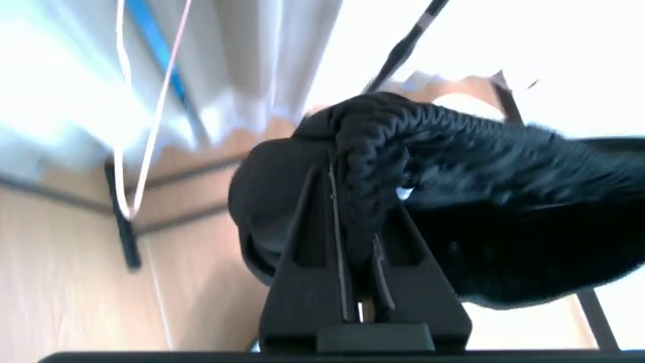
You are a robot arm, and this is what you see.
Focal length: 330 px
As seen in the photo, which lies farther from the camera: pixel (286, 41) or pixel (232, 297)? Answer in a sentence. I'd go with pixel (232, 297).
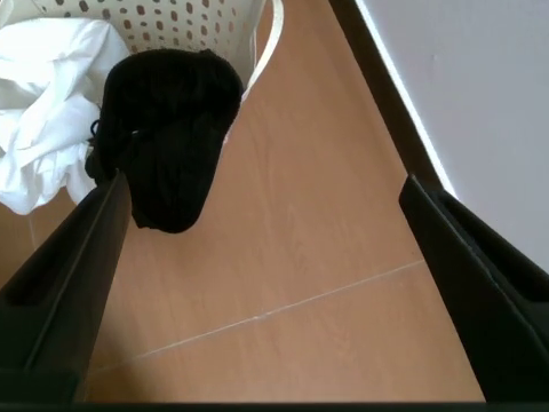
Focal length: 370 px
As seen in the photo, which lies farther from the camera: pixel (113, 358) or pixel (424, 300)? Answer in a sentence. I'd go with pixel (424, 300).
